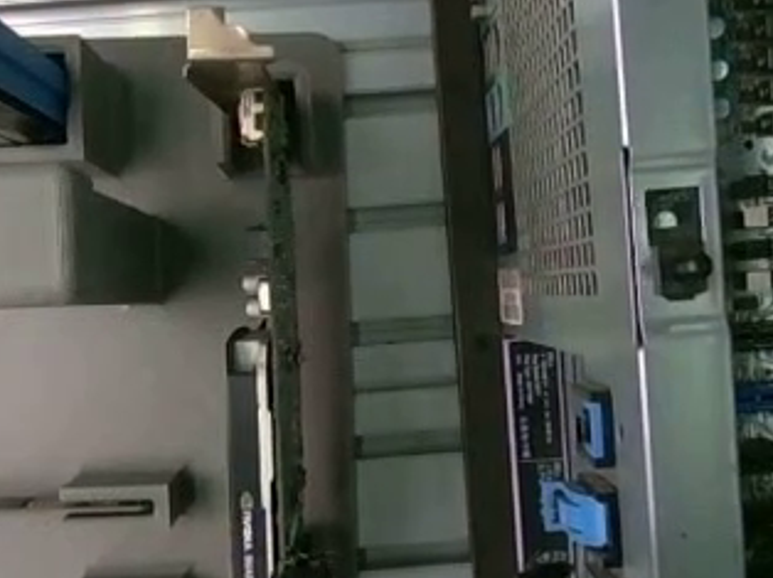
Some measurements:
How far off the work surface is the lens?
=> It's 33.8 centimeters up.
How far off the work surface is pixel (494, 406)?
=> Its height is 1.6 centimeters.
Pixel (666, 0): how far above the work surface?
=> Its height is 16.8 centimeters.
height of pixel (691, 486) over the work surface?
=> It's 16.7 centimeters up.
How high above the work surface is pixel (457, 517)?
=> It's 0.0 centimeters up.
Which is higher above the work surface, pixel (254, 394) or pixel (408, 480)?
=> Pixel (254, 394) is higher.
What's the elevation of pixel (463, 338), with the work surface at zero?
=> Its height is 1.6 centimeters.
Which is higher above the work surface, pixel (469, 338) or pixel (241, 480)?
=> It's pixel (241, 480).
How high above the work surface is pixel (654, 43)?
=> Its height is 16.8 centimeters.
